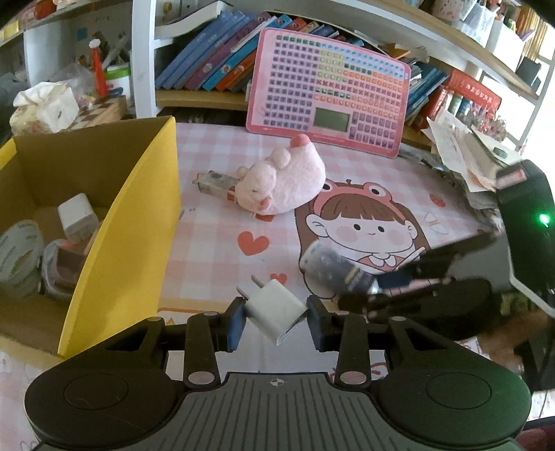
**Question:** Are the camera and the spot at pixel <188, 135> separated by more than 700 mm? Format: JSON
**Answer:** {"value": false}

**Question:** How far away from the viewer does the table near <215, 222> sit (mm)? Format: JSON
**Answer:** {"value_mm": 291}

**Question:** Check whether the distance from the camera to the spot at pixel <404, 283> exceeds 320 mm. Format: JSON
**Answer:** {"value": false}

